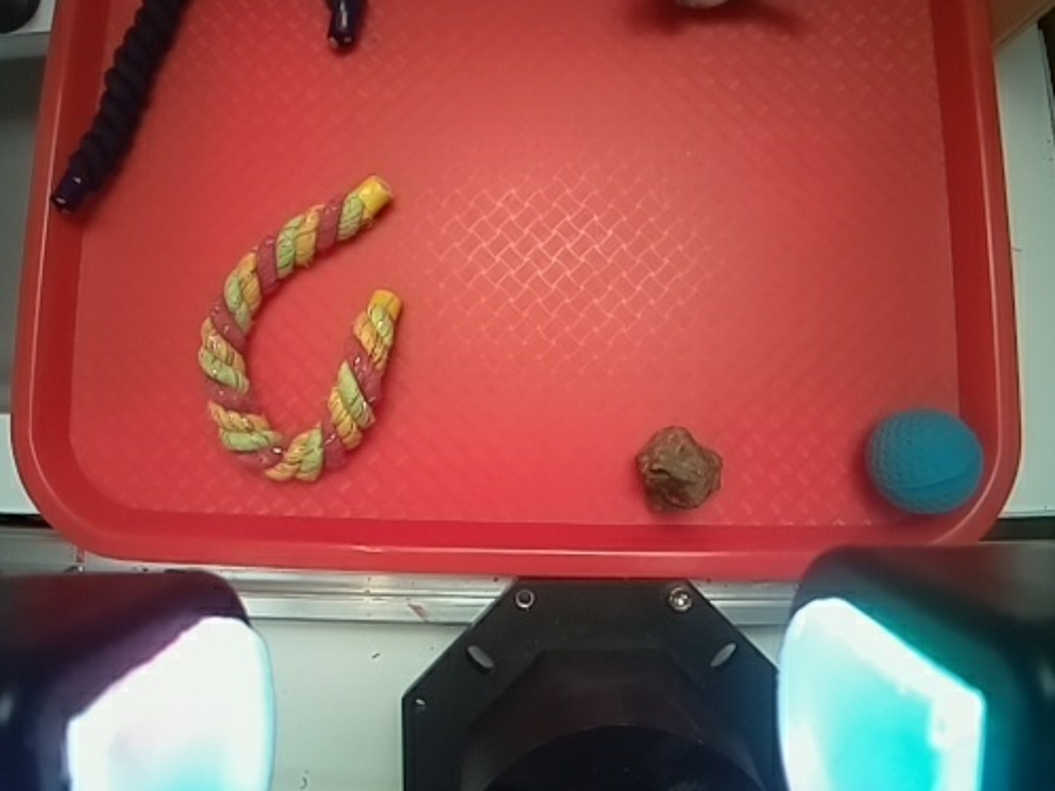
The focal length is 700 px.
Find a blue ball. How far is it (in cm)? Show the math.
Position in the image: (922, 460)
Endpoints: (865, 462), (984, 462)
Span in the image = 984 - 865 = 119 px
Real span ≈ 4.3 cm
Distance from the camera = focal length × real span / span in the image = 700 × 4.3 / 119 = 25.3 cm
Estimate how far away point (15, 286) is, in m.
0.31
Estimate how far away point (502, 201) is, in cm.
29.9
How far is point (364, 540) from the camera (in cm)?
27.7
